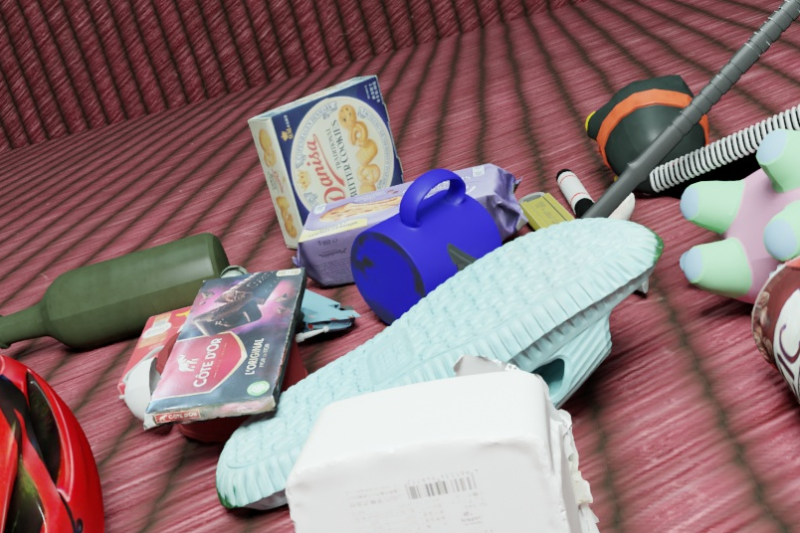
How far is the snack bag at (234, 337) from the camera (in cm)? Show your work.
Opposite edges: (147, 422), (302, 269)
Actual size ~ 13.6 cm
Size in pixels = sqrt((302 - 147)**2 + (422 - 269)**2) = 218 px
Focal length ~ 910 px
Depth = focal length * actual size / size in pixels = 910 * 13.6 / 218 = 56.8 cm
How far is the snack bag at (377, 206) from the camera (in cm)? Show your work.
Opposite edges: (294, 258), (517, 200)
Actual size ~ 20.4 cm
Size in pixels = sqrt((517 - 294)**2 + (258 - 200)**2) = 230 px
Depth = focal length * actual size / size in pixels = 910 * 20.4 / 230 = 80.7 cm
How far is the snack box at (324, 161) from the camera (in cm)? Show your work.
Opposite edges: (254, 116), (296, 248)
Actual size ~ 14.4 cm
Size in pixels = sqrt((296 - 254)**2 + (248 - 116)**2) = 139 px
Depth = focal length * actual size / size in pixels = 910 * 14.4 / 139 = 94.3 cm
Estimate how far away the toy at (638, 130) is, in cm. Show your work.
Opposite edges: (588, 136), (692, 91)
Actual size ~ 10.0 cm
Size in pixels = sqrt((692 - 588)**2 + (136 - 91)**2) = 113 px
Depth = focal length * actual size / size in pixels = 910 * 10.0 / 113 = 80.5 cm
